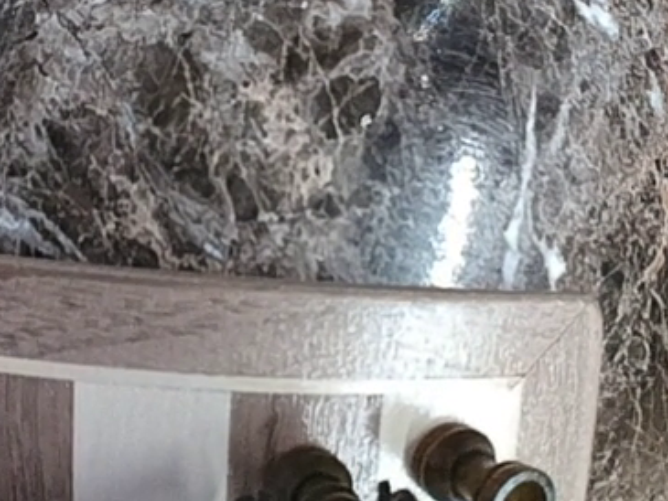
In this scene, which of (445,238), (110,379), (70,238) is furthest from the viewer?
(445,238)

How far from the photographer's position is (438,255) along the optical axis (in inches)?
6.12

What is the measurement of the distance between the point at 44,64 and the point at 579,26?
0.15 meters

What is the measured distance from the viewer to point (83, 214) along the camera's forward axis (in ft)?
0.44

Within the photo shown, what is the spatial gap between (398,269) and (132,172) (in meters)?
0.07

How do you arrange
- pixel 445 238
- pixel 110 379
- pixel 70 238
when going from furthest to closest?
pixel 445 238
pixel 70 238
pixel 110 379

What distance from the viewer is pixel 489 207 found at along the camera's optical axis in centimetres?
15.9

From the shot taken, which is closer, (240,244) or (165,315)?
(165,315)

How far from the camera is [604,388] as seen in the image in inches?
6.60

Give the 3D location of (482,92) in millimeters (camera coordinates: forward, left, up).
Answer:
(160, -40, 41)

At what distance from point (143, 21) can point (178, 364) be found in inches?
3.21

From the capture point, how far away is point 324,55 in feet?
0.49

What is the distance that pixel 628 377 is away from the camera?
0.17m

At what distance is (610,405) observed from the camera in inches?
6.62

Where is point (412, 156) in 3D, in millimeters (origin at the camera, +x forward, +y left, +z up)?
(154, -20, 23)

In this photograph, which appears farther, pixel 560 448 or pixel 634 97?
pixel 634 97

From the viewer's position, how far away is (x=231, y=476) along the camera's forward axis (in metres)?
0.12

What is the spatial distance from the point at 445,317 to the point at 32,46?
0.11 m

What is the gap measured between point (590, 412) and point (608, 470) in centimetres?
4.6

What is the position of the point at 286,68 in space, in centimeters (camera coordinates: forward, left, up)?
(14.7, 1.1, 4.4)

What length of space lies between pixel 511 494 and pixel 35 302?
0.298 feet

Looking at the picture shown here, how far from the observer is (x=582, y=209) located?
0.17 m

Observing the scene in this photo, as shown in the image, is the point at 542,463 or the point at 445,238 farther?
the point at 445,238
